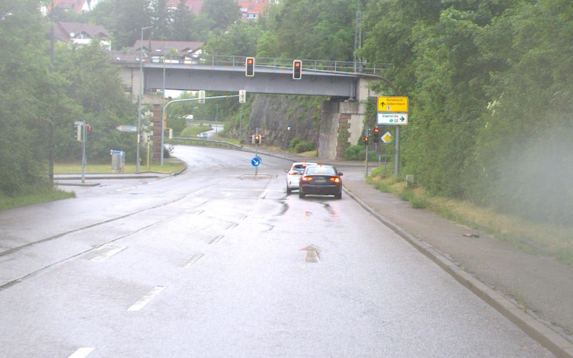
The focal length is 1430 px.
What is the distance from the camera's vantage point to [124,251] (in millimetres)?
23324

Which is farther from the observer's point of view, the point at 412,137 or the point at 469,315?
the point at 412,137

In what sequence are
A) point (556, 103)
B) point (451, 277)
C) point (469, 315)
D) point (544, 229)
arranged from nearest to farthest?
point (469, 315)
point (451, 277)
point (544, 229)
point (556, 103)

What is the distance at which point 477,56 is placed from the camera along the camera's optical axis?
4839cm

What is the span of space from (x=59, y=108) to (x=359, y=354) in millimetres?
43966

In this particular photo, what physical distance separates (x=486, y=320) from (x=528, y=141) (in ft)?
75.5

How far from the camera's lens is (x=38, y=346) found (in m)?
11.6

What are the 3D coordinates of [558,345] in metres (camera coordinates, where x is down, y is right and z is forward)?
(1.36, 2.23, 11.69)

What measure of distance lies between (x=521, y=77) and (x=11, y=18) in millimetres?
17077

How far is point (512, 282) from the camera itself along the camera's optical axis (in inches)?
672

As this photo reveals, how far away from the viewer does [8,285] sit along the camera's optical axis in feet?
56.1

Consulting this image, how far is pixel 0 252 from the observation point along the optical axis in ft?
73.9

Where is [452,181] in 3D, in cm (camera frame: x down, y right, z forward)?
(8, 621, 5349)

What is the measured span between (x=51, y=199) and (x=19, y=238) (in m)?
23.3

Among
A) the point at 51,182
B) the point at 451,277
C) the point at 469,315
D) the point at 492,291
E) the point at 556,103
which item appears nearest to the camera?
the point at 469,315

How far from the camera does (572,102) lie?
2978 cm

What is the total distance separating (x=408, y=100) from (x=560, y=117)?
41.0m

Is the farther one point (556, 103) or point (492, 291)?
point (556, 103)

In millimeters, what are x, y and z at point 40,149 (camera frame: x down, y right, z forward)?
(-1143, -9670, 56550)

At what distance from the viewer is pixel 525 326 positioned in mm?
13250

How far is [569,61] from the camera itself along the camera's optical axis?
3388 centimetres

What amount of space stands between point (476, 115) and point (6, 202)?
15.4m

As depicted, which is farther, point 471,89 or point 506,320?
point 471,89
